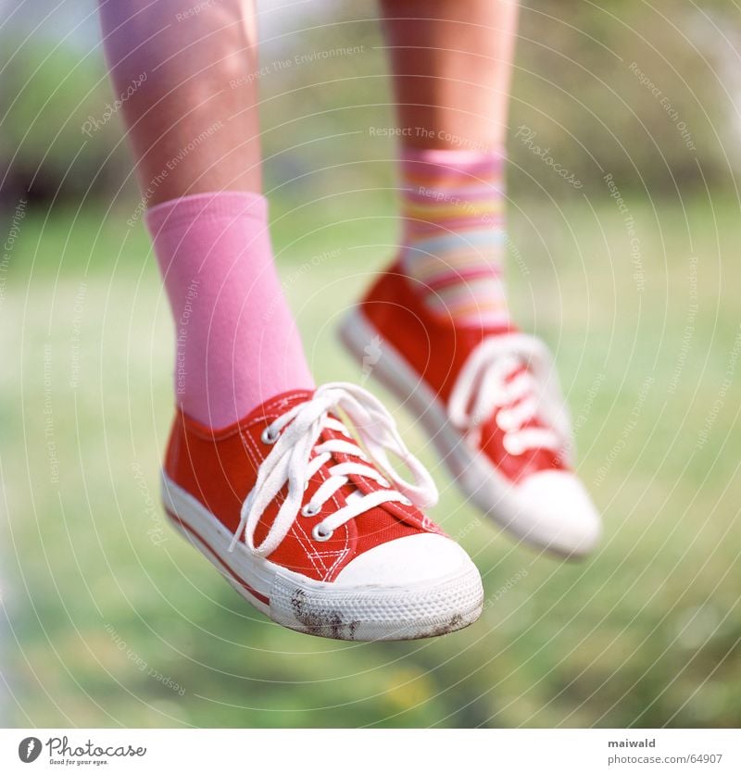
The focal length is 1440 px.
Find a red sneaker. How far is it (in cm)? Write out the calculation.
Location: (321, 519)
Endpoints: (174, 425), (474, 619)
Size in pixels = sqrt((474 - 174)**2 + (619 - 425)**2) = 357 px
Actual size ~ 18.1 cm
Depth = focal length * actual size / size in pixels = 1440 * 18.1 / 357 = 73.0 cm
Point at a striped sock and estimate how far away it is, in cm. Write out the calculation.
Location: (456, 232)
Endpoints: (441, 151), (470, 325)
Size in pixels = sqrt((470 - 441)**2 + (325 - 151)**2) = 176 px
Actual size ~ 10.6 cm
Depth = focal length * actual size / size in pixels = 1440 * 10.6 / 176 = 86.7 cm
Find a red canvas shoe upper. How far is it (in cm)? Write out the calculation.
Location: (248, 454)
Endpoints: (169, 446), (441, 533)
Size in pixels = sqrt((441 - 169)**2 + (533 - 446)**2) = 286 px
Actual size ~ 14.8 cm
Depth = focal length * actual size / size in pixels = 1440 * 14.8 / 286 = 74.5 cm
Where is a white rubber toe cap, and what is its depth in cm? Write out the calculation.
Location: (407, 563)
Endpoints: (334, 580), (466, 554)
Size in pixels = sqrt((466 - 334)**2 + (580 - 554)**2) = 135 px
Actual size ~ 6.5 cm
Depth = focal length * actual size / size in pixels = 1440 * 6.5 / 135 = 69.3 cm
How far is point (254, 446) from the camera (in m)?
0.745
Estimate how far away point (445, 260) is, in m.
0.863
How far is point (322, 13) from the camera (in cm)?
83.8
